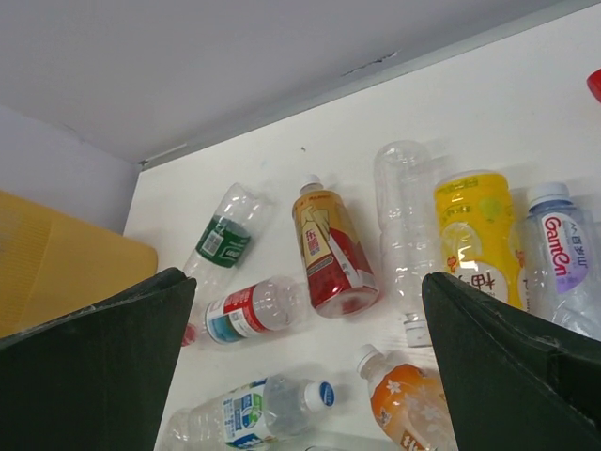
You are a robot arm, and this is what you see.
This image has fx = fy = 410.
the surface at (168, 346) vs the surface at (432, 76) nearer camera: The surface at (168, 346).
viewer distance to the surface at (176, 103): 75.2 cm.
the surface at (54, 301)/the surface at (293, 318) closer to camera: The surface at (293, 318).
